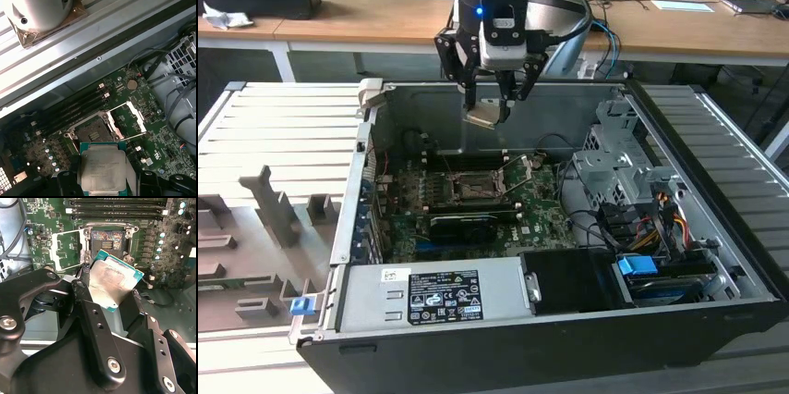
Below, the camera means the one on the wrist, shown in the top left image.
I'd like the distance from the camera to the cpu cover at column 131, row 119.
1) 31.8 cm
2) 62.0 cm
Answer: 1
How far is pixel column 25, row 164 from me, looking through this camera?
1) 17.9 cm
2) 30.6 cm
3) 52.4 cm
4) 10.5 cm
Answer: 2
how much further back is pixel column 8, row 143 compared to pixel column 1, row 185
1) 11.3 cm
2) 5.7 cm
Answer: 2
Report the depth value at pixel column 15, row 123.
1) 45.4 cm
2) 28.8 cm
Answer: 2
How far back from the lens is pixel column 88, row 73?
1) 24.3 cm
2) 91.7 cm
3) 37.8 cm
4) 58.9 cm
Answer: 1
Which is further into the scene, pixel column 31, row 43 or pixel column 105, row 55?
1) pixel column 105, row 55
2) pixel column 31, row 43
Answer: 2
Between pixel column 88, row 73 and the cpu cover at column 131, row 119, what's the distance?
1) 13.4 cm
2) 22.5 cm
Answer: 1
